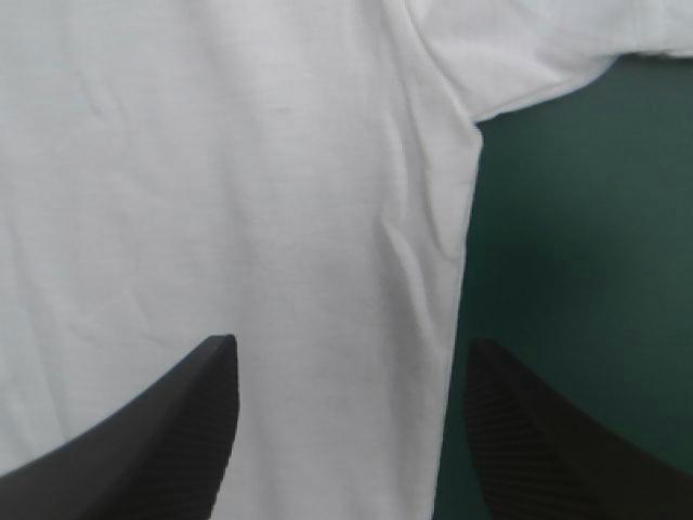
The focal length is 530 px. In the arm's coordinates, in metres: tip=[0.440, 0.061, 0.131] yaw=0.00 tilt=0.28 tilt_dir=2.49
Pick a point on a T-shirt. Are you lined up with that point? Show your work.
T-shirt: pixel (246, 168)
Where the gripper would land: (383, 308)
Gap right in the picture ≈ -0.046 m
Gap up in the picture ≈ 0.042 m
Picture right, in the arm's axes = (cos(yaw), sin(yaw)) = (cos(0.00), sin(0.00)) = (1.000, 0.000)
Picture up, in the arm's axes = (-sin(yaw), cos(yaw)) = (0.000, 1.000)
Move = gap right × picture right + gap up × picture up = -0.046 × (1.000, 0.000) + 0.042 × (0.000, 1.000) = (-0.046, 0.042) m
Target = tip + move = (0.440, 0.061) + (-0.046, 0.042) = (0.394, 0.103) m
Distance to move = √((-0.046)² + 0.042²) = 0.062 m
Lined up (within 0.02 m)? 0.062 ≥ 0.02, so no
